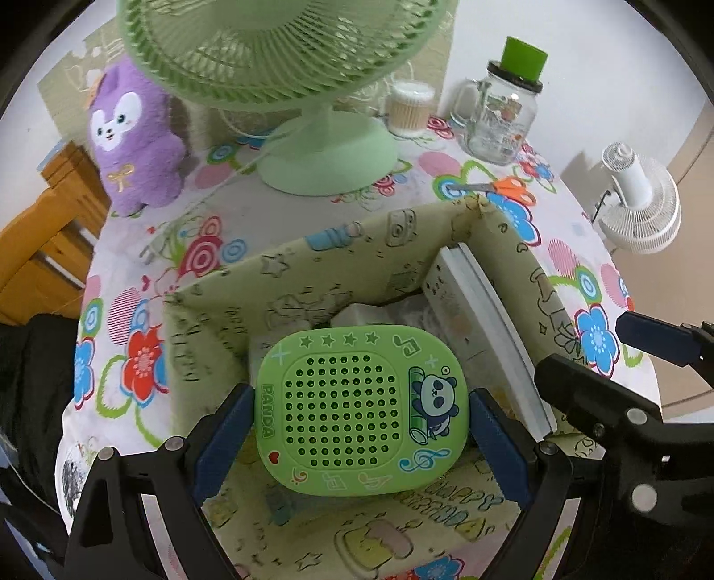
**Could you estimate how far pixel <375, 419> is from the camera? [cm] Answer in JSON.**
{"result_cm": 10.3}

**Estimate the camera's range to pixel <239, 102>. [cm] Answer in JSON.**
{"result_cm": 14.5}

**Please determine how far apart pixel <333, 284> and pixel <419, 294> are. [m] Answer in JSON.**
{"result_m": 0.076}

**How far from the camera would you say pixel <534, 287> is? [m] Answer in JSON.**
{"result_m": 0.128}

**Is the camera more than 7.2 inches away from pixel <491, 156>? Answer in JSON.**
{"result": true}

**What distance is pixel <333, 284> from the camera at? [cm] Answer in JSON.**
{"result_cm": 15.4}

